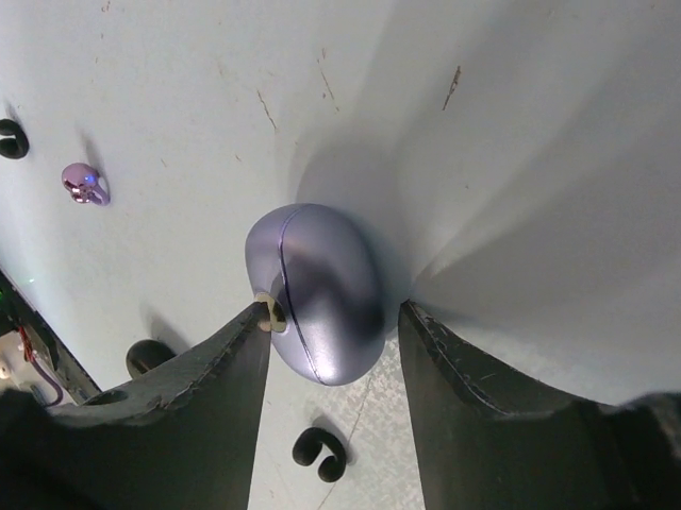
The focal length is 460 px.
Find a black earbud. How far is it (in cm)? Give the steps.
Location: (315, 438)
Edge pixels: (299, 438), (344, 469)
Size in the image = sqrt((344 - 299)^2 + (469 - 438)^2) = 55 px
Real size ≈ 2.5 cm
Distance = focal length * real size / size in the image = 460 * 2.5 / 55 = 20.9 cm
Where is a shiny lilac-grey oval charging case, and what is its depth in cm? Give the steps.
Location: (309, 260)
Edge pixels: (287, 206), (353, 380)
Size in the image = sqrt((353 - 287)^2 + (380 - 206)^2) = 186 px
Real size ≈ 6.0 cm
Distance = focal length * real size / size in the image = 460 * 6.0 / 186 = 14.8 cm
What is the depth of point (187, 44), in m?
0.164
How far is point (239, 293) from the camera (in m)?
0.215
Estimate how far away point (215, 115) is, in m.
0.171
